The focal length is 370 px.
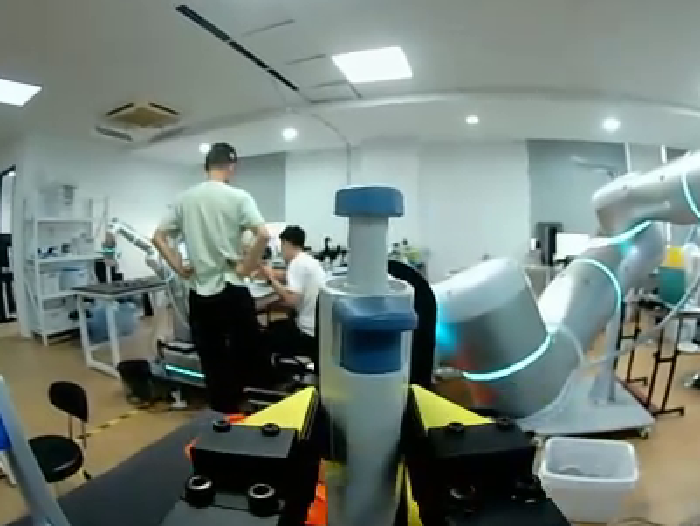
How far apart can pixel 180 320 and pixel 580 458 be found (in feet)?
9.366

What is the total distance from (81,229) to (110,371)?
7.715 ft

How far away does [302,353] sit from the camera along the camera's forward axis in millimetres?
2430

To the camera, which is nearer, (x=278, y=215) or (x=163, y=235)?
(x=163, y=235)

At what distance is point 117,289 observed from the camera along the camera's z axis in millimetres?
2774

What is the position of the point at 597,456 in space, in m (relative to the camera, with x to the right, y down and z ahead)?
(1.089, 0.875, 1.207)

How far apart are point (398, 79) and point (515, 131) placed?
2.158 m

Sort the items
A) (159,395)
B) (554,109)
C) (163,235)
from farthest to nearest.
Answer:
(554,109) > (159,395) > (163,235)

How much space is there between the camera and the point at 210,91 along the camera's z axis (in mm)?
3228

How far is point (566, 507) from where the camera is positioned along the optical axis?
1.052m

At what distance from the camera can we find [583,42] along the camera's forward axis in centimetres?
206.9

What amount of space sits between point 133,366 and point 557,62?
420.4 cm

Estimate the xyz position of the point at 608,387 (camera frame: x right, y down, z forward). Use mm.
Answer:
(1617, 799, 1828)

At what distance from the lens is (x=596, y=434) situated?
163.1 centimetres

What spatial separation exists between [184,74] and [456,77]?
2.518m

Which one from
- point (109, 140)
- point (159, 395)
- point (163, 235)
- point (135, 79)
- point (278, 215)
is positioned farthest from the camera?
point (278, 215)

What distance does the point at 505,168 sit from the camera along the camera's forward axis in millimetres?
4857

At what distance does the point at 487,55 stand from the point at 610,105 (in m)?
1.702

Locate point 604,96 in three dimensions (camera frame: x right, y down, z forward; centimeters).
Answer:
(267.0, -172.3, 292.4)

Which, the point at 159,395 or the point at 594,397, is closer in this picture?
the point at 594,397

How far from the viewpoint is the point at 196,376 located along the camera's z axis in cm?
245.7

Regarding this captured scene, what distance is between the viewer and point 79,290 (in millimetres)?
2571

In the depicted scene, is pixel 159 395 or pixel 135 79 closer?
pixel 159 395
